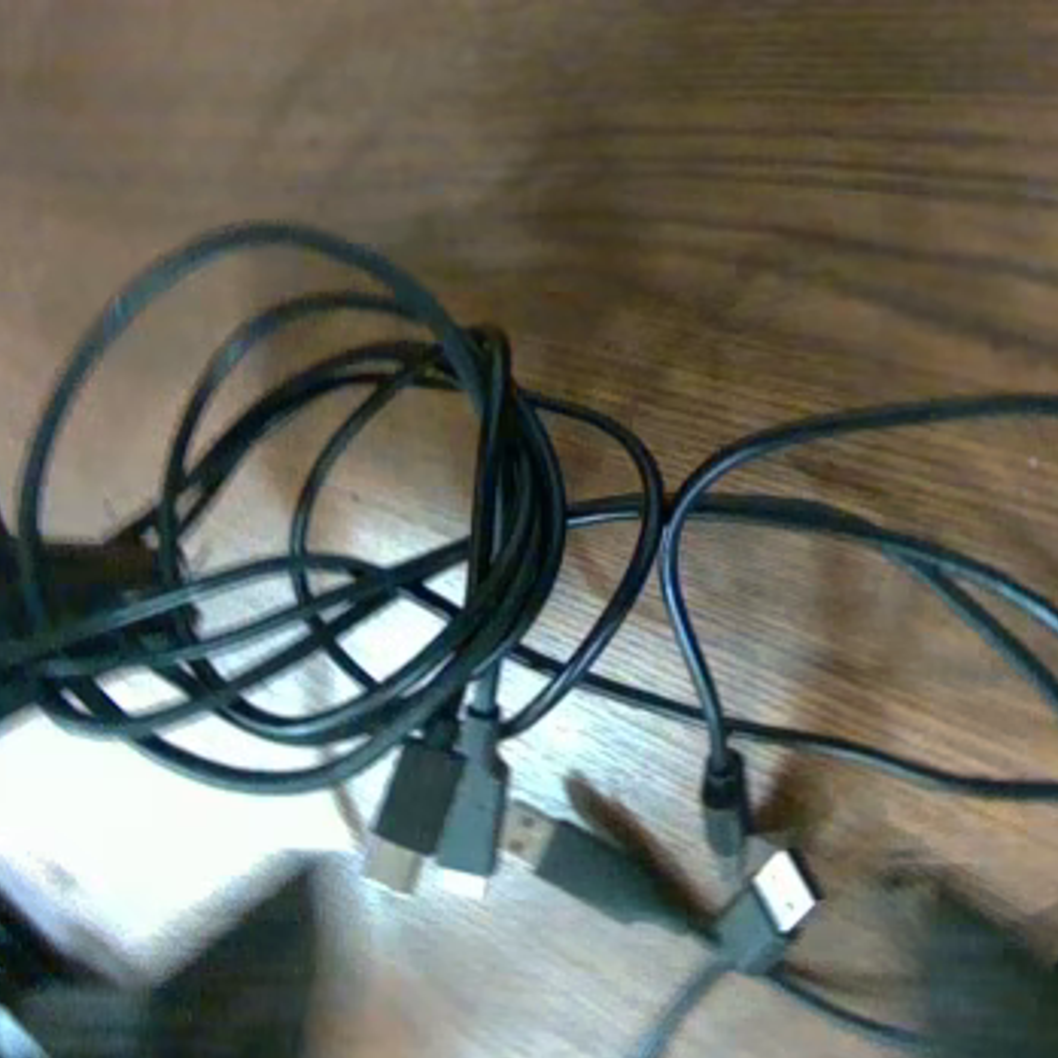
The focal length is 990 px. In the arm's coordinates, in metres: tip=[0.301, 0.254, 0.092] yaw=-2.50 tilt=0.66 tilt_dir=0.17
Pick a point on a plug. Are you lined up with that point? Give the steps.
Plug: pixel (411, 816)
Spot straight below the gripper: (957, 672)
Gap right in the image ~ -0.068 m
Gap up in the image ~ -0.021 m
Image right, in the arm's axes = (cos(yaw), sin(yaw)) = (cos(-2.50), sin(-2.50)) = (-0.801, -0.598)
Image up, in the arm's axes = (-sin(yaw), cos(yaw)) = (0.598, -0.801)
Move = gap right * image right + gap up * image up = -0.068 * (-0.801, -0.598) + (-0.021) * (0.598, -0.801) = (0.042, 0.057) m
Goal = tip + move = (0.301, 0.254) + (0.042, 0.057) = (0.343, 0.311) m
Distance to move = sqrt(0.042**2 + 0.057**2) = 0.071 m
Lined up (within 0.02 m)? 0.071 >= 0.02, so no
